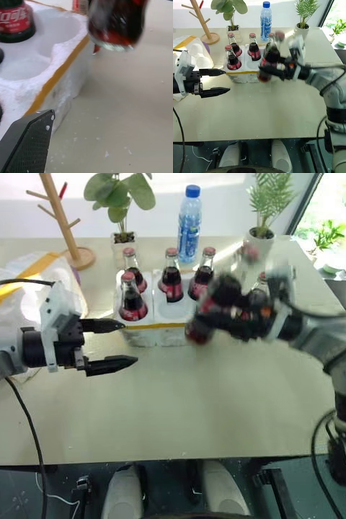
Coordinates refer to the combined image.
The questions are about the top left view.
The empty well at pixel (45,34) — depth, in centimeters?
30.9

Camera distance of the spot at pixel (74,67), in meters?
0.272

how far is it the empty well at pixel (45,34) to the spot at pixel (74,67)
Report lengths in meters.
0.077

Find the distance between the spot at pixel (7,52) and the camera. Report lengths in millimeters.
287

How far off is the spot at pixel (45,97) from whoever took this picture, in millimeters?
216

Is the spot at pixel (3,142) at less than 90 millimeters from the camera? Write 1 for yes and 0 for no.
1

